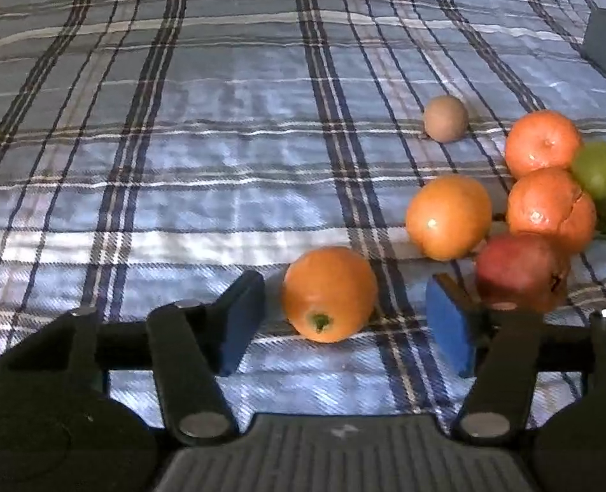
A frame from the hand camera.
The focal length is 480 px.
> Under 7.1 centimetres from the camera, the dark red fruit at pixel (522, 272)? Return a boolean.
false
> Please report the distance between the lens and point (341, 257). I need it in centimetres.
15.5 centimetres
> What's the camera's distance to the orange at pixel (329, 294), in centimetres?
14.7 centimetres
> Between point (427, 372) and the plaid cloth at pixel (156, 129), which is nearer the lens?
point (427, 372)
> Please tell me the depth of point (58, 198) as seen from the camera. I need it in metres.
0.201 metres
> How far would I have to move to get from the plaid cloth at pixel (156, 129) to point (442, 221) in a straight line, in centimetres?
15.3 centimetres
